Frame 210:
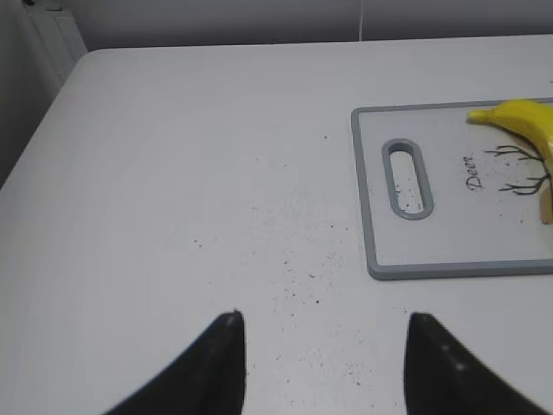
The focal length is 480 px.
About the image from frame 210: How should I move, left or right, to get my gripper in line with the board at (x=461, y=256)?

Right

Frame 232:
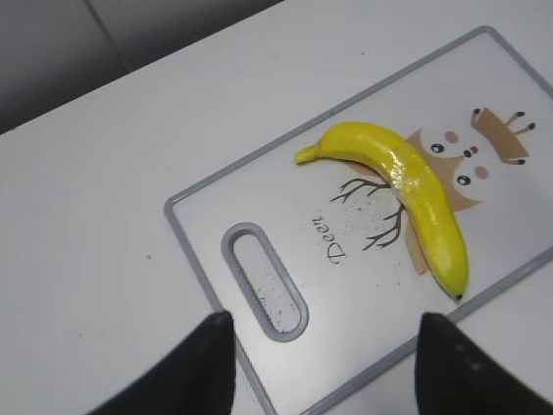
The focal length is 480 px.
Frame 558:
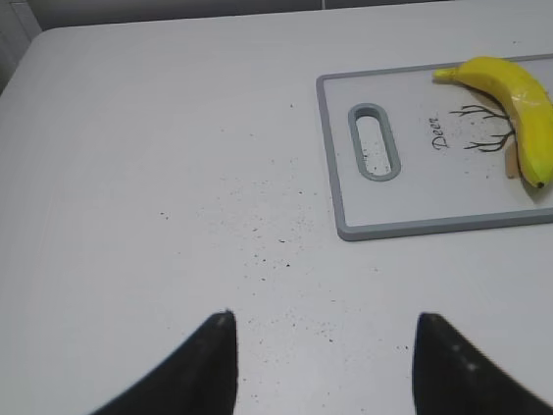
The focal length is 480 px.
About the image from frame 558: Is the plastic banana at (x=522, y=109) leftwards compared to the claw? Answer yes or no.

No

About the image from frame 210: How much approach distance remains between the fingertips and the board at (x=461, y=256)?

27.9 centimeters

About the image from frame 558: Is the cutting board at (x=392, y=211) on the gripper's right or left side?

Right

